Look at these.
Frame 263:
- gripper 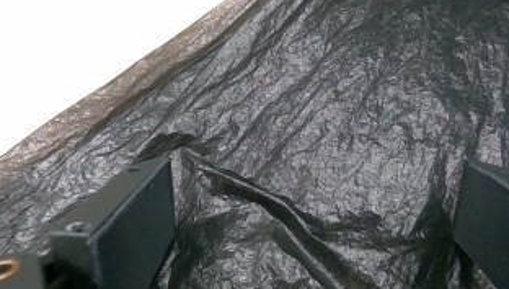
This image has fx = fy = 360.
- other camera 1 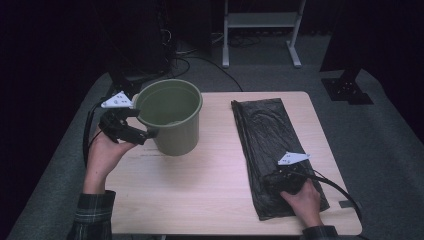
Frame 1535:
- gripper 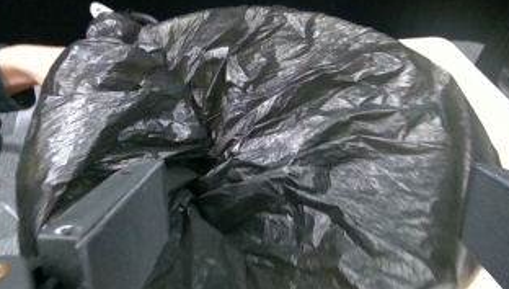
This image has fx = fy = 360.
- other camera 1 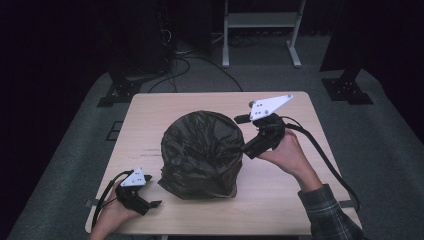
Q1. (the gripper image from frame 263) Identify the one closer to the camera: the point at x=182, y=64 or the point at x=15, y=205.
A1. point at x=15, y=205

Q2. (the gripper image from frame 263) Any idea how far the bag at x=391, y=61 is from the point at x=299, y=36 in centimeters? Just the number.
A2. 4.5

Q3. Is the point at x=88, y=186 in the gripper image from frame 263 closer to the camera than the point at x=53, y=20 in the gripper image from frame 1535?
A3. yes

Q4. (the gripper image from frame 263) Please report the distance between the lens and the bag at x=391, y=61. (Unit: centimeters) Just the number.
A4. 16.4

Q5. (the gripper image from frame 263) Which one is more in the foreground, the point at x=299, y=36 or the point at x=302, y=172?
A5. point at x=302, y=172

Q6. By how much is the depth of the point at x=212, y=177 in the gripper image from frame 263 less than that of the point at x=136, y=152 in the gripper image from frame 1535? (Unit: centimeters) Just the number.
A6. 3.6

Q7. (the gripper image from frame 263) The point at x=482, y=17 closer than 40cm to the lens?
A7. yes

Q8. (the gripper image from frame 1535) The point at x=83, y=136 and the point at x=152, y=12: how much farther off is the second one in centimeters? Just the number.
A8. 101.6

